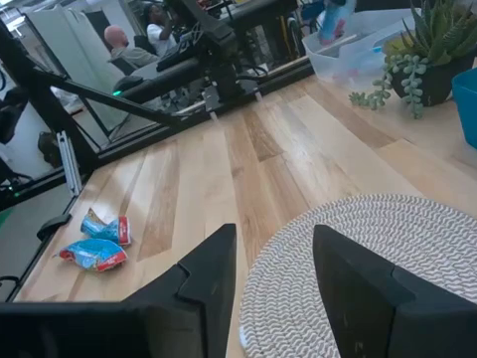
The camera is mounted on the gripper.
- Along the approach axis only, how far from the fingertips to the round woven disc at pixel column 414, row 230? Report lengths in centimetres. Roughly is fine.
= 13
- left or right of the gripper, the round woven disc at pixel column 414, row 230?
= right
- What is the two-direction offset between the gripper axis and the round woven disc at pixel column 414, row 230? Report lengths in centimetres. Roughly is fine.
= right by 12, down by 7
